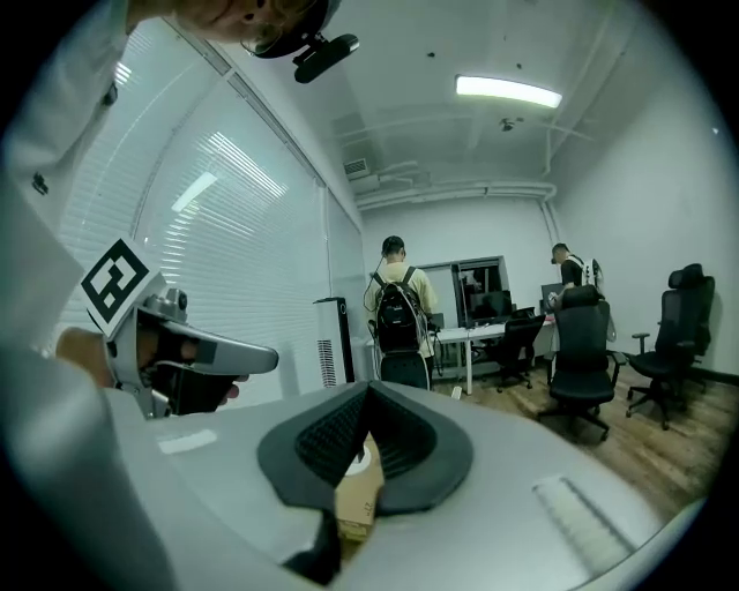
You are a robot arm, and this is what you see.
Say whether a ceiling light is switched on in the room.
Yes, one is on.
Depth estimate for the backpack at column 400, row 309, please. Give it in cm. Roughly is fine.
108 cm
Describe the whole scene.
A fisheye view shows an office-like room with white walls, a wood-look floor, blinds behind glass on the left, and desks and black chairs toward the back and right. Two people stand in the background facing away or looking down, while a person in the foreground leans in at the left with a gripper-like device at their hand. Dark gripper jaws and a pale grey body fill the bottom of the view.
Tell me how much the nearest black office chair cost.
I can't tell what the chair cost from this photo.
